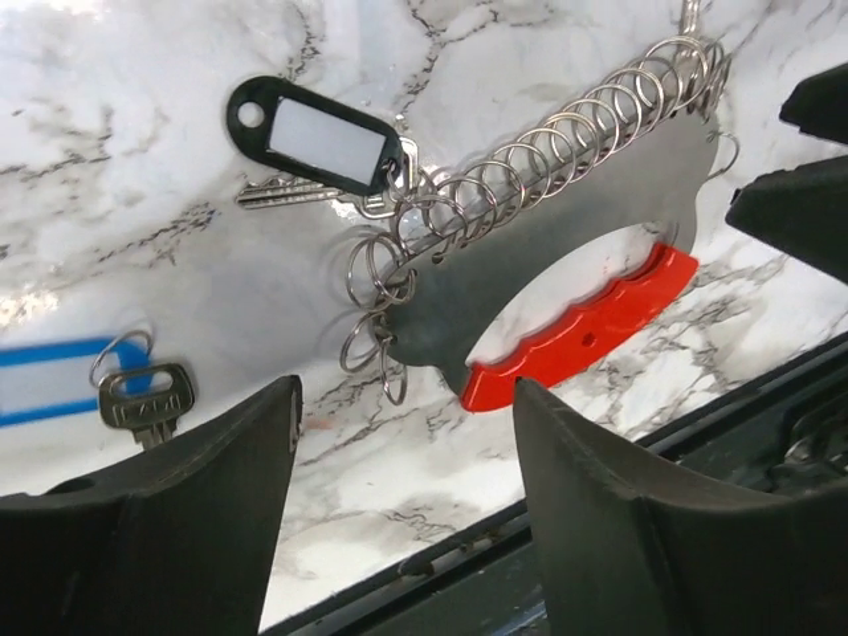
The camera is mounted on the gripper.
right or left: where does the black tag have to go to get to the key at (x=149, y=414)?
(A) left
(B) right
(A)
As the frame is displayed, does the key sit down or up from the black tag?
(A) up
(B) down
(B)
